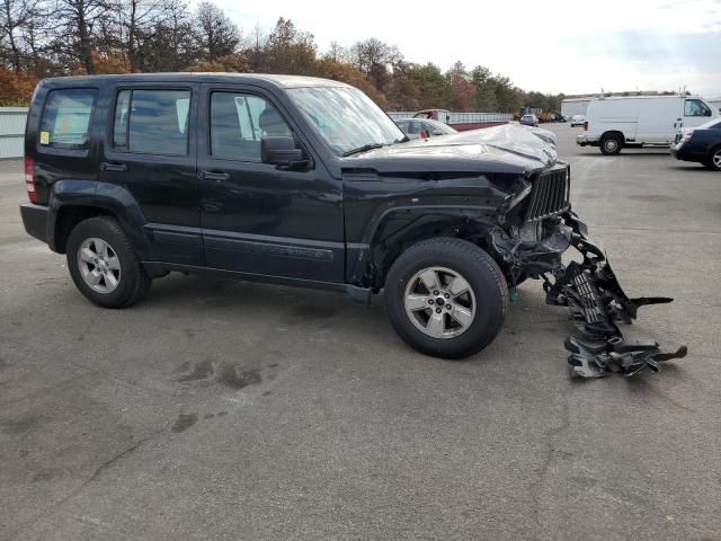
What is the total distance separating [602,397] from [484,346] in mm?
815

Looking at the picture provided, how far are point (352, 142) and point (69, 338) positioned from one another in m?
2.69

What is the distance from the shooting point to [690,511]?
2.67m

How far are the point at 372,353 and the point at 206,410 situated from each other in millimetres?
1322

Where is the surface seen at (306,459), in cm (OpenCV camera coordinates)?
(-27, 95, 312)

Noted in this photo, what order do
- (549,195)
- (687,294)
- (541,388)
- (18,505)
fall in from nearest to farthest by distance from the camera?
1. (18,505)
2. (541,388)
3. (549,195)
4. (687,294)

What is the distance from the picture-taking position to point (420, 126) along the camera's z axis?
17.2 metres

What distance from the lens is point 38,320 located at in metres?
5.25

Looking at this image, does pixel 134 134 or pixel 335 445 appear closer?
pixel 335 445

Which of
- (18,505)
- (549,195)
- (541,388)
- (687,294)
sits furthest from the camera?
(687,294)

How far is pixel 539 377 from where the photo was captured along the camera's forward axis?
405cm

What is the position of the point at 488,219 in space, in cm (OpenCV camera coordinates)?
(85, -34, 412)

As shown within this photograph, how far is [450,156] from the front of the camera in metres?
4.19

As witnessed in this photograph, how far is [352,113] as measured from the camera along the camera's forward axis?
5242mm

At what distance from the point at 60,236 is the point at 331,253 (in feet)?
9.00

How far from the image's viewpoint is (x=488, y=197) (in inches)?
159

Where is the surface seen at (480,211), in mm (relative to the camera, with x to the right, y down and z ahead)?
(792, -390, 4090)

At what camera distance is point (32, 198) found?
18.7 ft

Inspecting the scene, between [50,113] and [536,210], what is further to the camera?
[50,113]

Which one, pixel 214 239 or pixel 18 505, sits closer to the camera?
pixel 18 505

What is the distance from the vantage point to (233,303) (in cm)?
570

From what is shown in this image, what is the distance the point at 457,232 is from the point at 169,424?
2.33m

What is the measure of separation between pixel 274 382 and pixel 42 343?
2026mm
